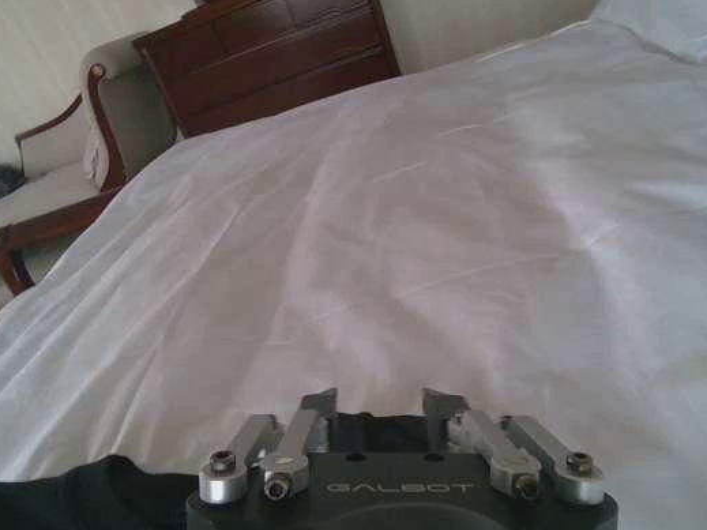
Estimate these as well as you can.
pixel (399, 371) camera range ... 36.2cm
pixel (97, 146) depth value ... 256.0cm
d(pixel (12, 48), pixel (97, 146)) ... 99.7cm
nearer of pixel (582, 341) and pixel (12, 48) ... pixel (582, 341)
